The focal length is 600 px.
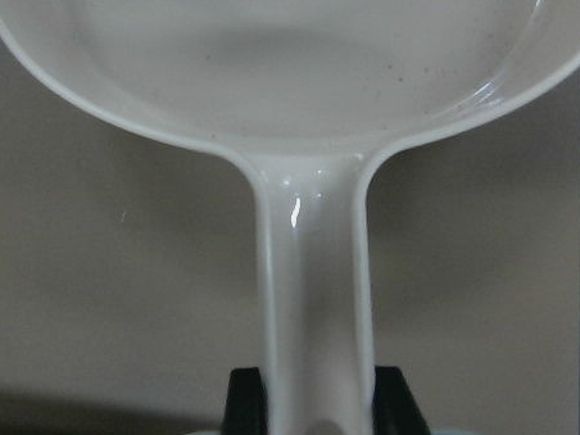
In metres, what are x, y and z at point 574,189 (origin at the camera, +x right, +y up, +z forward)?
(0.105, 0.011, 0.224)

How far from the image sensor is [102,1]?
8.82 inches

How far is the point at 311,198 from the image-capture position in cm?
16.4

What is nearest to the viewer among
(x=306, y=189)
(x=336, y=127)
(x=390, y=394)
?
(x=390, y=394)

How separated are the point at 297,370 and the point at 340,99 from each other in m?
0.107

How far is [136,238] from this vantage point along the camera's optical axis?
0.748 feet

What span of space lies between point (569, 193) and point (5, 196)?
0.215 metres

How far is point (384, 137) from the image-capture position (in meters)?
0.217

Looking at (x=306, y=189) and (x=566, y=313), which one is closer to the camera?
(x=306, y=189)

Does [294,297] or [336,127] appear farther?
[336,127]

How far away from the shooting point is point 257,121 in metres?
0.222

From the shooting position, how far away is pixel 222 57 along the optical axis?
0.225 m

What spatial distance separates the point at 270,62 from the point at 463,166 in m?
0.083

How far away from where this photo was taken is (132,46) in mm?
225

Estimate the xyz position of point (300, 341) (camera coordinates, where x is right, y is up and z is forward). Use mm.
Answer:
(3, -33, 158)

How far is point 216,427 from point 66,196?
0.105 meters

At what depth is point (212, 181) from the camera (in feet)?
0.747

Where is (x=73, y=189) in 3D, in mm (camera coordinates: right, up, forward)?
(-84, 11, 229)

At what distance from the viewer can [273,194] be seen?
0.164 m

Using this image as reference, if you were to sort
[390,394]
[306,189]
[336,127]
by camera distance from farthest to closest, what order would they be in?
[336,127]
[306,189]
[390,394]

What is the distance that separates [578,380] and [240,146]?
14.9 centimetres

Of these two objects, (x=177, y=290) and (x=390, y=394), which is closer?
(x=390, y=394)

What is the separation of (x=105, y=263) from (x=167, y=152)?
49 mm
